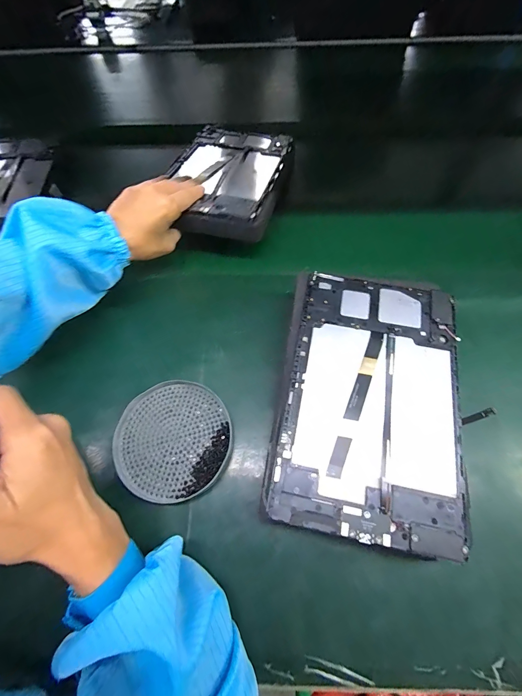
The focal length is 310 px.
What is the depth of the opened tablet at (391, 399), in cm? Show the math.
Endpoints: (405, 281), (361, 543)
True span ≈ 24.3 cm
Span in the image = √((405 − 361)² + (543 − 281)²) = 266 px
Distance = focal length × true span ÷ span in the image = 310 × 24.3 ÷ 266 = 28.3 cm
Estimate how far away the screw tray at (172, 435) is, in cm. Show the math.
Endpoints: (172, 380), (172, 504)
True span ≈ 12.6 cm
Span in the image = 504 − 380 = 124 px
Distance = focal length × true span ÷ span in the image = 310 × 12.6 ÷ 124 = 31.5 cm
